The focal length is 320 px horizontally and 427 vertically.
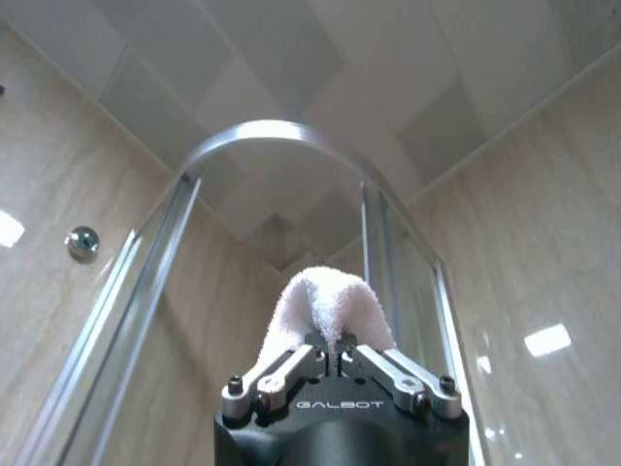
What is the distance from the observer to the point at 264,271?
179.2 cm

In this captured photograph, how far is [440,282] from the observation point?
1.194m

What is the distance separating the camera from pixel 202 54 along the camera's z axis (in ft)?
4.007

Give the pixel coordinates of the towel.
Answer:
[327, 296]

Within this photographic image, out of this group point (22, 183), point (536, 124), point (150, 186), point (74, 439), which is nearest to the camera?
point (74, 439)

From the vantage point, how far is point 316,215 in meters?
1.605

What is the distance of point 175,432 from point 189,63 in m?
1.049

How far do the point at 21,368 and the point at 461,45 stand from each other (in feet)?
5.314

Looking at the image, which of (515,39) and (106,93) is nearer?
(515,39)

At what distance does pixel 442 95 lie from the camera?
126.3 cm

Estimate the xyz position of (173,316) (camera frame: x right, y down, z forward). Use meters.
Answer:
(-0.573, 0.240, 1.284)

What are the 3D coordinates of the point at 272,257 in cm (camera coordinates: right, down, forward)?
(-18.3, 6.4, 139.5)

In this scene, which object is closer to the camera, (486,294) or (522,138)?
(486,294)

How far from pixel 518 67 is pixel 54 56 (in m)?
1.822

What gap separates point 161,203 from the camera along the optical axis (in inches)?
45.11

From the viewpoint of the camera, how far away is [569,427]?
78.4 centimetres

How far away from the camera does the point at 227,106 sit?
4.371 feet

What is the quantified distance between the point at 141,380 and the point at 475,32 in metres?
1.515
